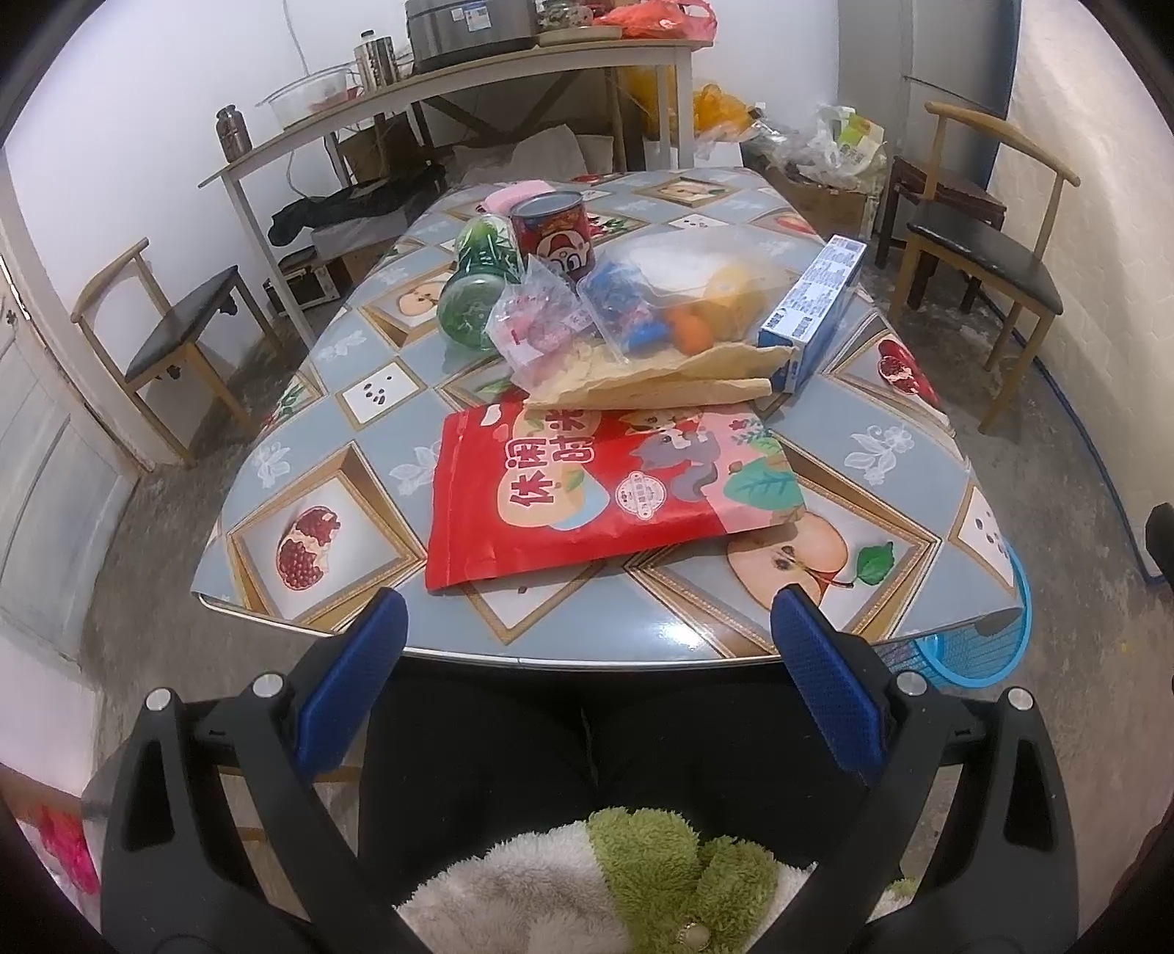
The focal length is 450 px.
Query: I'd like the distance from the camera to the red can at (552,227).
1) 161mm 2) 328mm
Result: 2
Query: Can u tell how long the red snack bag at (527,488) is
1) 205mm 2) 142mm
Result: 1
